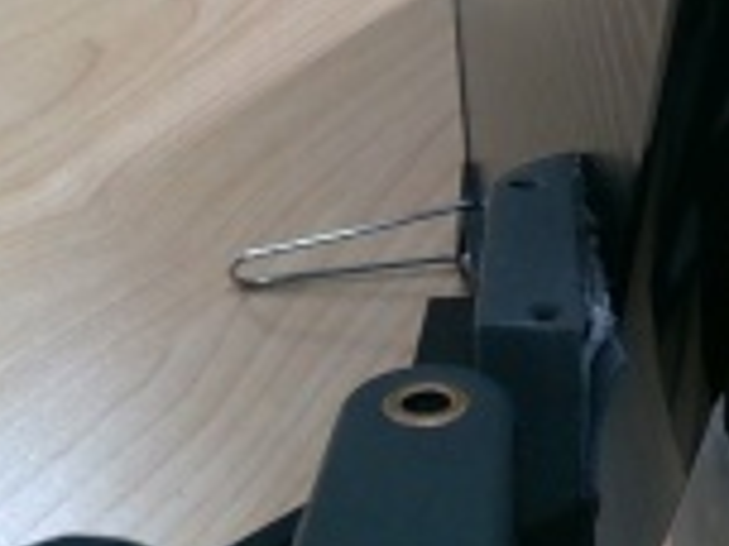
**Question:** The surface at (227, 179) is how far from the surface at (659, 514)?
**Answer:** My estimate is 236 mm.

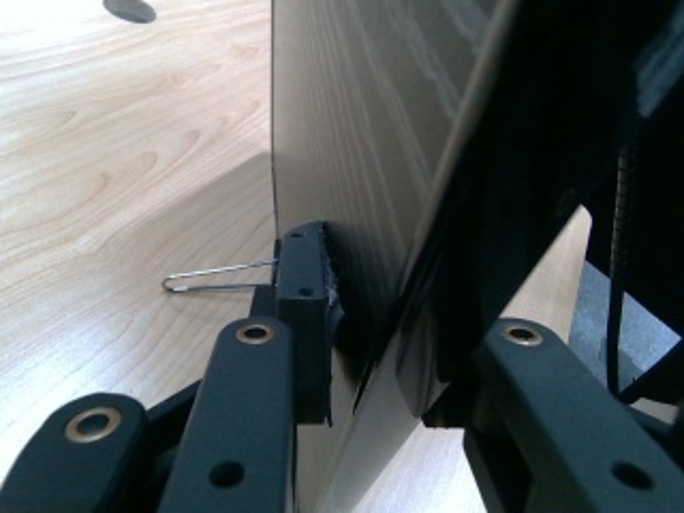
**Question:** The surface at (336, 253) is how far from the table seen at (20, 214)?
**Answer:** My estimate is 246 mm.

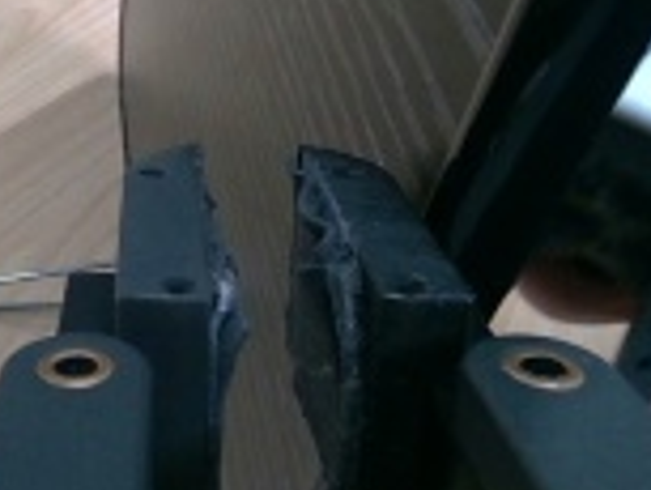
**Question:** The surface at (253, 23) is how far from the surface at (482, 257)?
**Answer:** My estimate is 109 mm.

